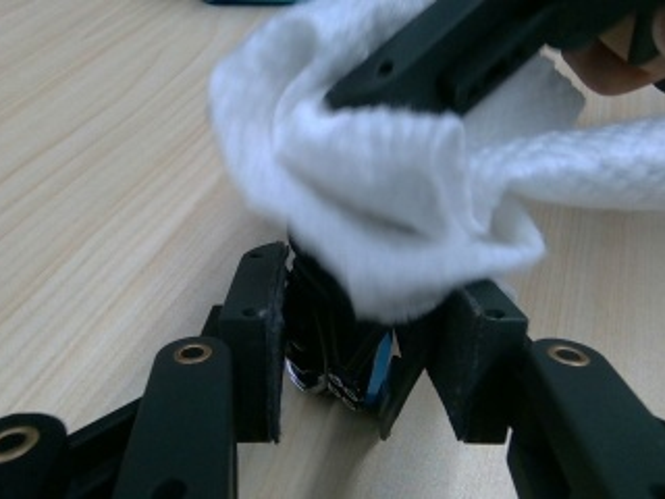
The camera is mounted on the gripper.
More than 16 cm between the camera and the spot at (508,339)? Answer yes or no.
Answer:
no
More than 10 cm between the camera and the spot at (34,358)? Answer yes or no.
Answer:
yes
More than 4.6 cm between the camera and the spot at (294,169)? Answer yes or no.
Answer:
yes
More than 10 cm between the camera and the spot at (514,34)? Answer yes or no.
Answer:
no
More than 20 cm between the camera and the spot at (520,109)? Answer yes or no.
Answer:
no
